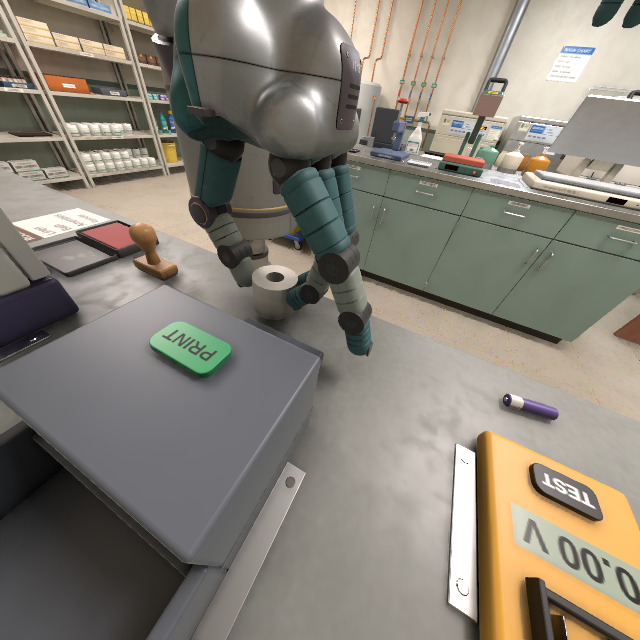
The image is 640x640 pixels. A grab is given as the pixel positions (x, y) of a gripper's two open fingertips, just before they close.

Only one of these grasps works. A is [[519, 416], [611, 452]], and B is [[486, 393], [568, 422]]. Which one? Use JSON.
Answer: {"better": "B", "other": "slips"}

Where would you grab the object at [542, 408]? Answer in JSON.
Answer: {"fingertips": [[522, 395], [532, 423]]}

